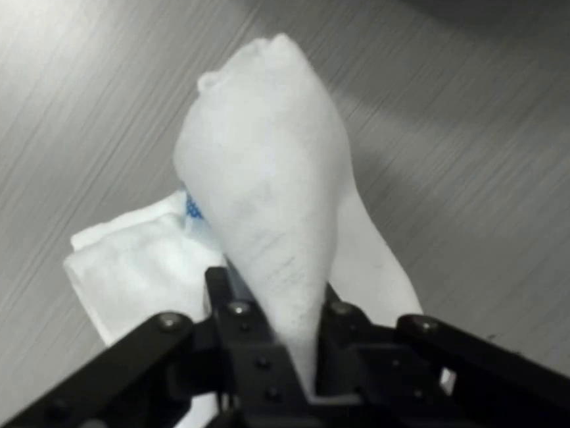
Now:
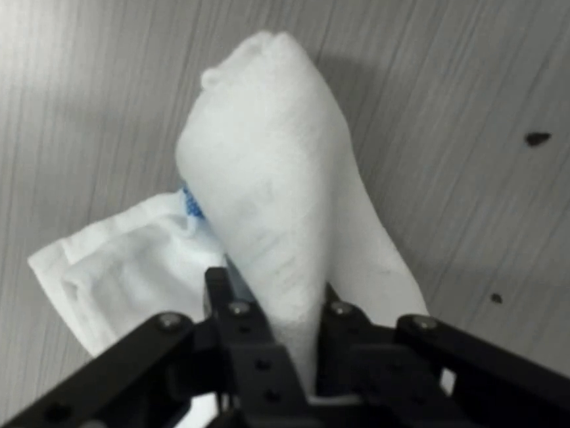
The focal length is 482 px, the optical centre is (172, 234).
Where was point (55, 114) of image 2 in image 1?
[125, 181]
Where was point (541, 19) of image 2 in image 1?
[418, 241]
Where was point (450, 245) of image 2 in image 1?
hidden
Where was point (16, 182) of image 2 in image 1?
[78, 211]
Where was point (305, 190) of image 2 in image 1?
moved
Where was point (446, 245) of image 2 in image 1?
hidden
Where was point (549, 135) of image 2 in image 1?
hidden
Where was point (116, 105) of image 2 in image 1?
[166, 190]
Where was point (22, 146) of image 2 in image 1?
[94, 191]
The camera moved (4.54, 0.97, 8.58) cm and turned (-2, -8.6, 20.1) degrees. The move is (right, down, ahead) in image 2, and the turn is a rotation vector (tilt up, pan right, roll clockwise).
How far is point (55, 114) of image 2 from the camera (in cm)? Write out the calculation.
Match in image 1: (125, 181)
Lens distortion: small
Corrected for the turn = (125, 181) rotated by (2, 8.6, -20.1) degrees = (178, 171)
Shift in x = 178 - 55 = 123 px
Pixels from centre = 178 - 172 = 6 px
Depth = (focal length * move right - pixels from centre * move ahead) / shift = (482 * 4.54 - 6 * 8.58) / 123 = (2188.28 - 51.48) / 123 = 2136.8 / 123 = 17.4 cm
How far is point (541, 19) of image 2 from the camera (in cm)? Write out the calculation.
Match in image 1: (418, 241)
Lens distortion: small
Corrected for the turn = (418, 241) rotated by (2, 8.6, -20.1) degrees = (500, 118)
Shift in y = 118 - 19 = 99 px
Pixels from centre = 118 - 234 = -116 px
Depth = (focal length * move down - pixels from centre * move ahead) / shift = (482 * 0.97 - (-116) * 8.58) / 99 = (467.54 - (-995.28)) / 99 = 1462.82 / 99 = 14.8 cm
